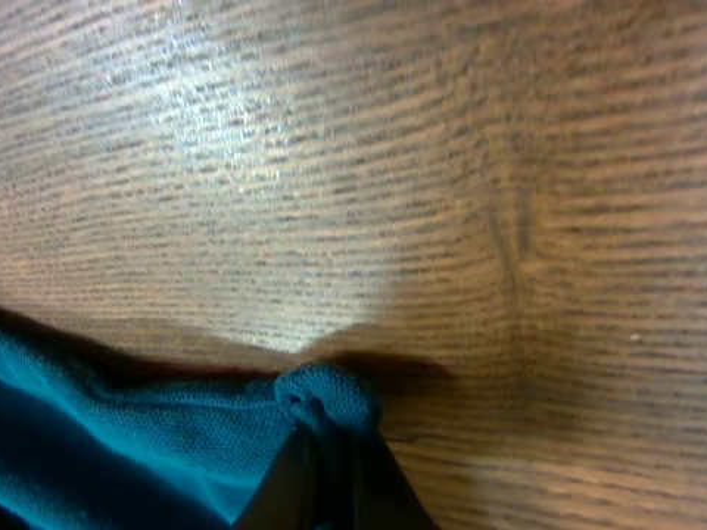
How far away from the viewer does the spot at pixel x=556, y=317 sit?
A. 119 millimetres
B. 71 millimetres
B. 71 millimetres
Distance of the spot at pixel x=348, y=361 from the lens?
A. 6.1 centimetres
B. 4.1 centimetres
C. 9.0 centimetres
C. 9.0 centimetres
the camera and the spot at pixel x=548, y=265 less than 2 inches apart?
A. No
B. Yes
A. No
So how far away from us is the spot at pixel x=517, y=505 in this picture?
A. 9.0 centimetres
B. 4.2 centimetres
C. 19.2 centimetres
A. 9.0 centimetres
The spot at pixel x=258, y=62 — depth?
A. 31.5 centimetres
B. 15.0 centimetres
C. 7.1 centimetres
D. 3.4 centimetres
C. 7.1 centimetres
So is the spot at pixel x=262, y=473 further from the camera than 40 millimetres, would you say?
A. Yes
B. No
A. Yes
